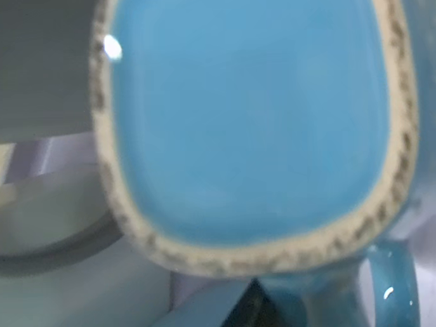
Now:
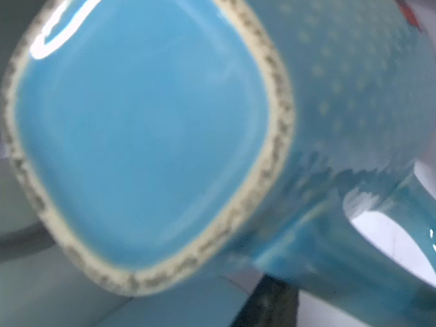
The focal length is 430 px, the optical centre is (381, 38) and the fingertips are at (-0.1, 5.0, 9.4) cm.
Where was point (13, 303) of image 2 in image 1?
[54, 316]
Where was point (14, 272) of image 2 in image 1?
[55, 283]
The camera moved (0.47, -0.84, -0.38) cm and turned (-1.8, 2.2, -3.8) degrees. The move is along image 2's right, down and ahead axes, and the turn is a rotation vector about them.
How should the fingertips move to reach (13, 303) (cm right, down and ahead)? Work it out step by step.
Same point in image 1: (54, 316)
Lens distortion: small
Corrected for the turn = (54, 316) rotated by (1.8, -2.2, 3.8) degrees = (16, 283)
Parallax in y = 283 − 303 = -20 px
Pixels from centre = 283 − 38 = 245 px
Depth = (focal length × move down − pixels from centre × move ahead) / parallax = (430 × (-0.84) − 245 × (-0.38)) / (-20) = (-361.2 − (-93.1)) / (-20) = -268.1 / (-20) = 13.4 cm
Right of the camera ≈ -11.5 cm
Down from the camera ≈ 7.8 cm
Offset = (right, down, depth) − fingertips = (-11.5, 7.8, 13.4) − (-0.1, 5.0, 9.4) = (-11.4, 2.8, 4.0) cm
Between the fingers? no
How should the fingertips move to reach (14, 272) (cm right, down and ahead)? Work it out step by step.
Same point in image 1: (55, 283)
Lens distortion: small
Corrected for the turn = (55, 283) rotated by (1.8, -2.2, 3.8) degrees = (18, 250)
Parallax in y = 250 − 272 = -22 px
Pixels from centre = 250 − 38 = 212 px
Depth = (focal length × move down − pixels from centre × move ahead) / parallax = (430 × (-0.84) − 212 × (-0.38)) / (-22) = (-361.2 − (-80.56)) / (-22) = -280.64 / (-22) = 12.8 cm
Right of the camera ≈ -11.0 cm
Down from the camera ≈ 6.6 cm
Offset = (right, down, depth) − fingertips = (-11.0, 6.6, 12.8) − (-0.1, 5.0, 9.4) = (-10.9, 1.6, 3.4) cm
Between the fingers? no
